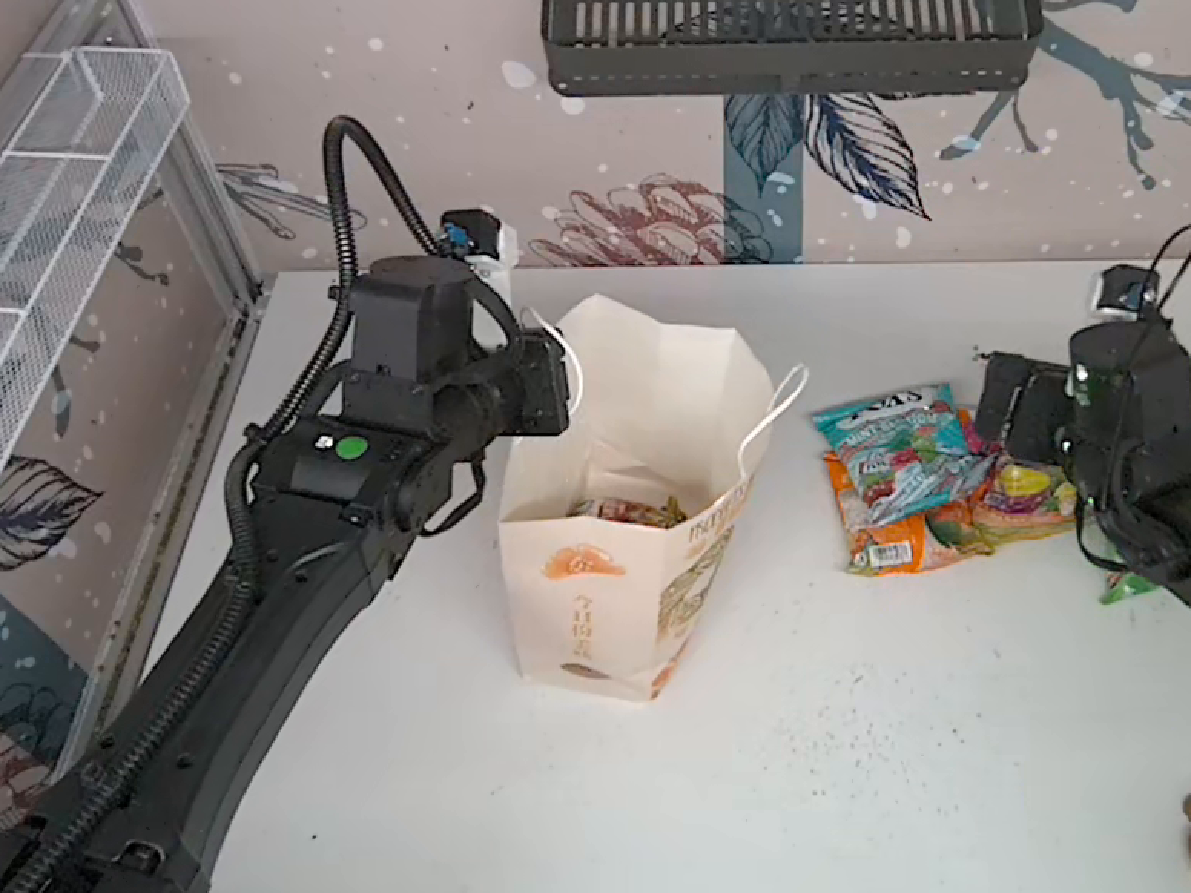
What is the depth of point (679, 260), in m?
1.26
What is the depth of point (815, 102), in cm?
112.0
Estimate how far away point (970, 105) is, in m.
1.12
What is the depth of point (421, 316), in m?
0.59
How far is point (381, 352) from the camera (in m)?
0.59
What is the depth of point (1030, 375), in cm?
76.3
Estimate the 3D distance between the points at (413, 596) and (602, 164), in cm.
47.9
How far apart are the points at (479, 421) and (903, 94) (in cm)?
63.3
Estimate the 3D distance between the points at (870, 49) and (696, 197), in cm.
24.7
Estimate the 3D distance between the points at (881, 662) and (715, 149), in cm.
53.4
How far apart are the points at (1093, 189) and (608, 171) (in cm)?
51.9
